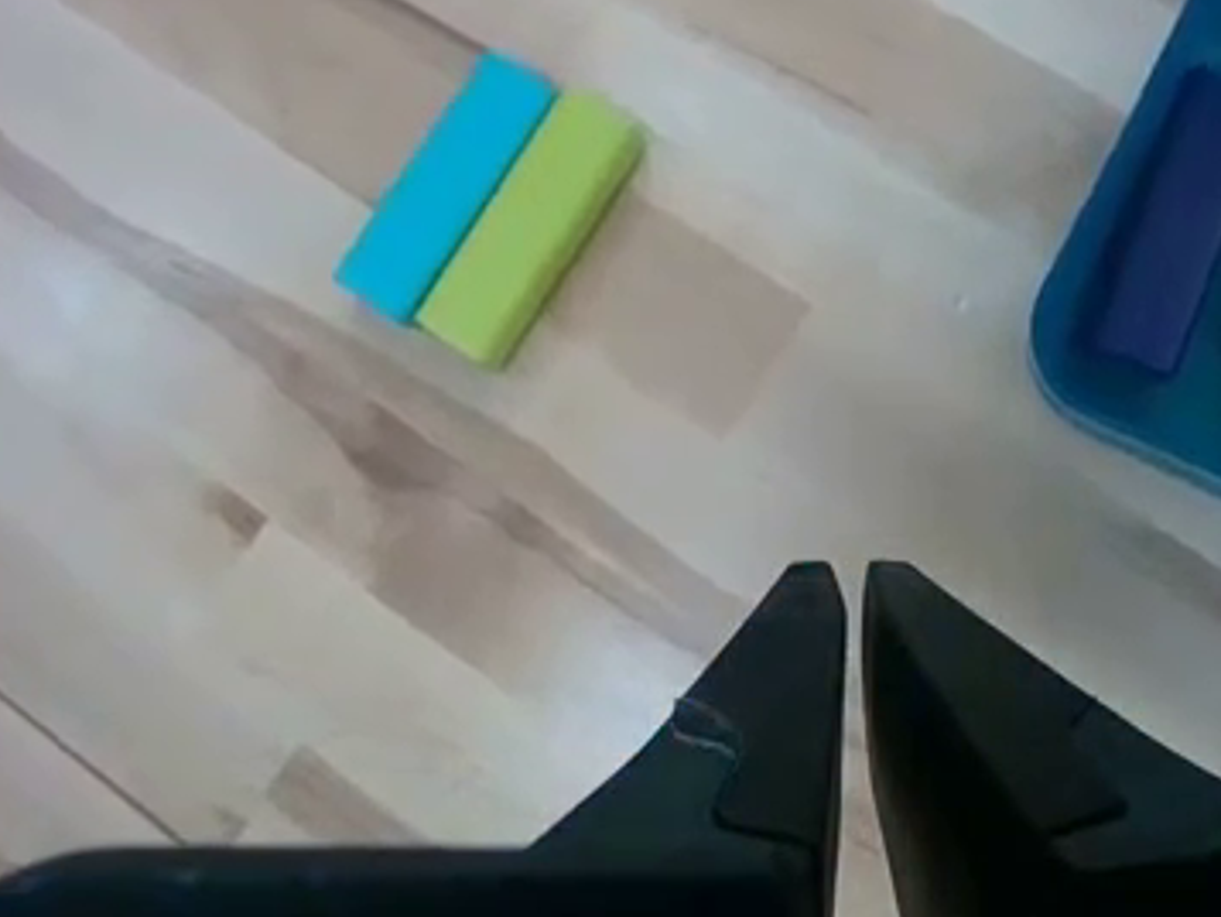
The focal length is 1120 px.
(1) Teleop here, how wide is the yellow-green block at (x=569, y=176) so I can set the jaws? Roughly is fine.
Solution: Approximately 3 cm.
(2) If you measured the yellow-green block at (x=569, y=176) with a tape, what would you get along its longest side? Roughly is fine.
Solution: Roughly 8 cm at its longest.
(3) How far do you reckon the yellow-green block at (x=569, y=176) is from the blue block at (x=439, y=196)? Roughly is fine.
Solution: 4 cm or so.
